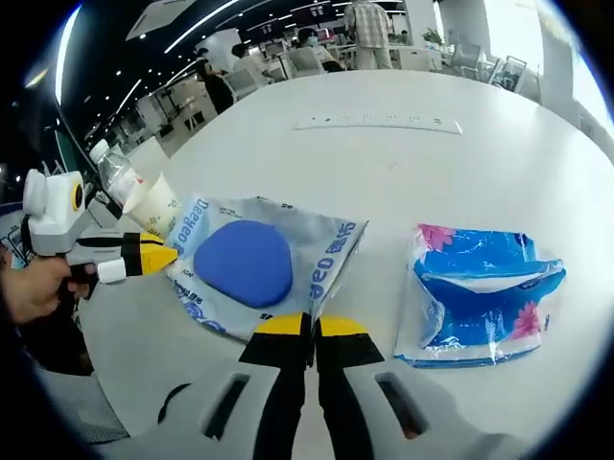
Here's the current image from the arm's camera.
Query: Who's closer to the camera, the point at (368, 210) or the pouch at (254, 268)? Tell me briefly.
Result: The pouch at (254, 268) is closer.
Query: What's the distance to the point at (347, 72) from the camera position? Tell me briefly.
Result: Around 631 millimeters.
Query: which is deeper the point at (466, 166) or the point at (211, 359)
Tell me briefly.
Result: The point at (466, 166) is further.
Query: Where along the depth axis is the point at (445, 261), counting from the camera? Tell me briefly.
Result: Approximately 115 millimeters.
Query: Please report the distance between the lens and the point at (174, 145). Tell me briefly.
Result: About 3467 millimeters from the camera.
